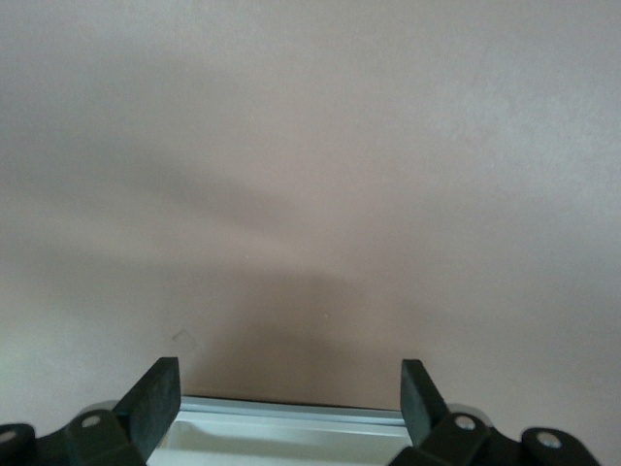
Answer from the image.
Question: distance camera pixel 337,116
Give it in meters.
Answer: About 0.307 metres

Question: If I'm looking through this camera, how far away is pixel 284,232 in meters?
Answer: About 0.345 metres

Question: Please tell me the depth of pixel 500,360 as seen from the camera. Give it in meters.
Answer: About 0.376 metres

